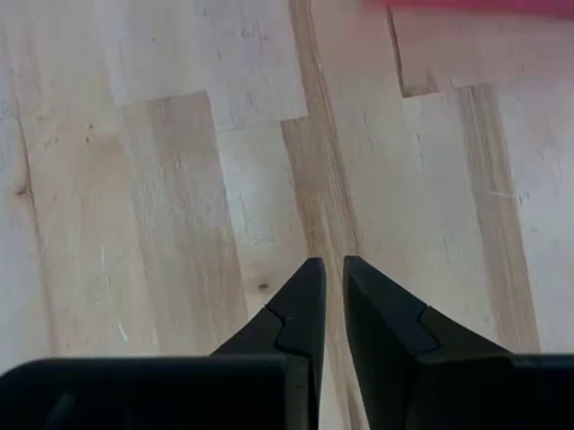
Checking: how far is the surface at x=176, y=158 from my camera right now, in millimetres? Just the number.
181
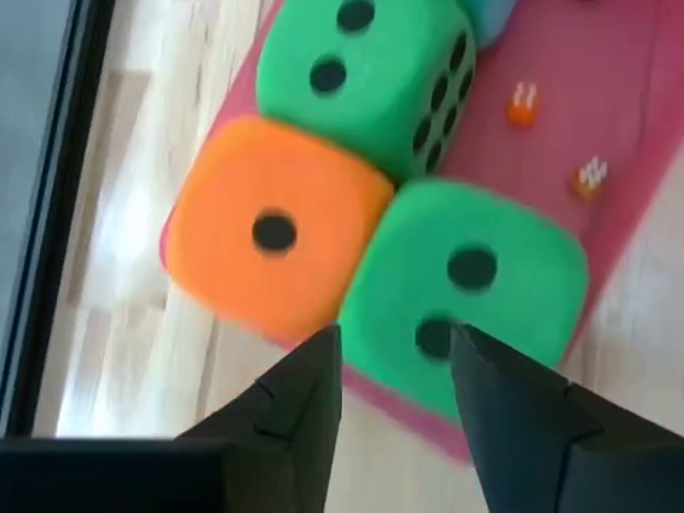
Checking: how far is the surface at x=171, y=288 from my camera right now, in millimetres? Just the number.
305
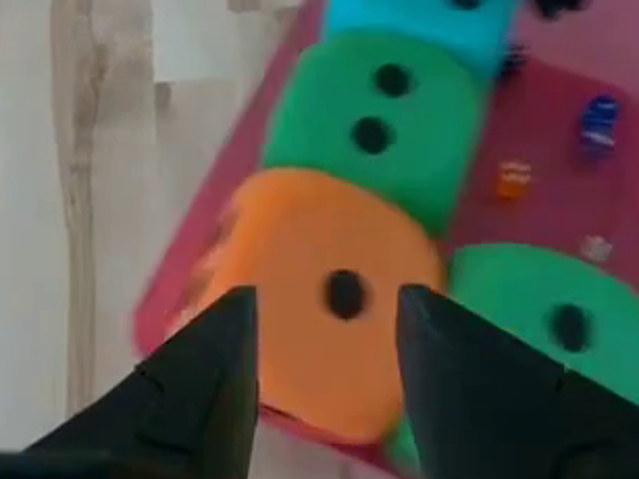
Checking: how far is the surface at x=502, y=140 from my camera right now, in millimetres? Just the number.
355
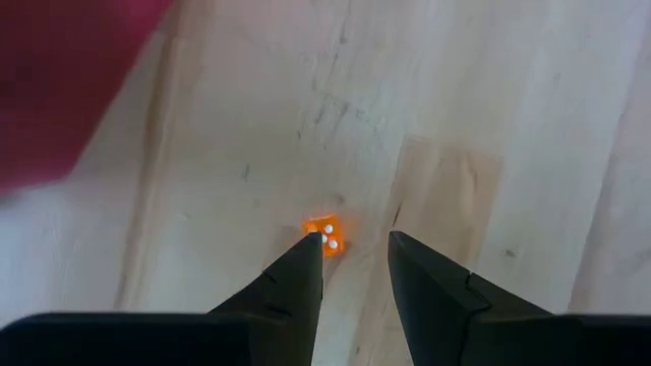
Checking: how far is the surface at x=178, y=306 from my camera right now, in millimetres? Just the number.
137
